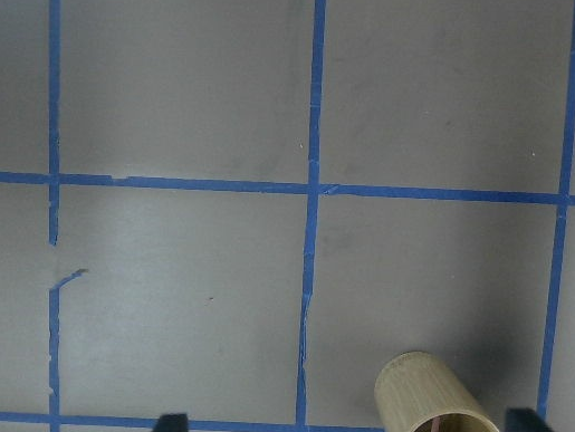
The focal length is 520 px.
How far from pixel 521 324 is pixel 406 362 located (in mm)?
120

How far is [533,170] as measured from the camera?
18.98 inches

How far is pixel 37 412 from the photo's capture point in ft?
1.69

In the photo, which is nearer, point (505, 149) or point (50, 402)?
point (505, 149)

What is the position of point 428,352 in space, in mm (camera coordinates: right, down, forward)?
(137, 133, 498)

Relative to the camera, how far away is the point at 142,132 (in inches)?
19.40

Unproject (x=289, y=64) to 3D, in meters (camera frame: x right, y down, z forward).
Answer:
(0.002, -0.139, 0.483)

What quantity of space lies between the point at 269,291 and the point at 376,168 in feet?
0.51

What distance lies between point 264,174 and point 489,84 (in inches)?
8.84

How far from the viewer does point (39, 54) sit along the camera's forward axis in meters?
0.49

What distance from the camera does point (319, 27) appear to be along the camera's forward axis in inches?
18.89

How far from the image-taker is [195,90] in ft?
1.60

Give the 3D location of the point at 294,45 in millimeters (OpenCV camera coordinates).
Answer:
(6, -156, 482)

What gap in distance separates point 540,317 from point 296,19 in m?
0.36

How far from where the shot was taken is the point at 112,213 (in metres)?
0.50

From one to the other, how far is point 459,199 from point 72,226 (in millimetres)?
368

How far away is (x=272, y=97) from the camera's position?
19.13 inches

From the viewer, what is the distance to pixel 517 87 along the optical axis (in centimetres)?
47.7

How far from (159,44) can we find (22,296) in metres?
0.27
